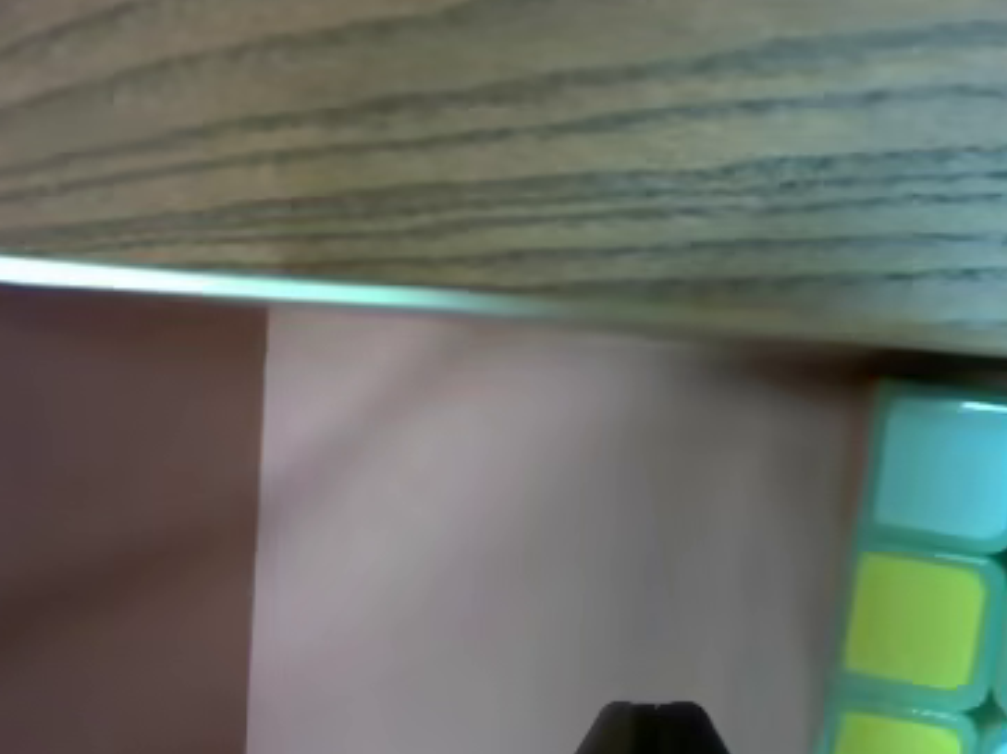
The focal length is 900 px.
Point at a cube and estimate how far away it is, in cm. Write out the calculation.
Position in the image: (958, 442)
Endpoints: (936, 540), (961, 401)
Span in the image = √((961 - 936)² + (540 - 401)²) = 141 px
Real span ≈ 1.7 cm
Distance = focal length × real span / span in the image = 900 × 1.7 / 141 = 10.9 cm
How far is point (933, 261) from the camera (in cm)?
15.9
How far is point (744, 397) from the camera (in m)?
0.17
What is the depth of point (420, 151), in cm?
17.7
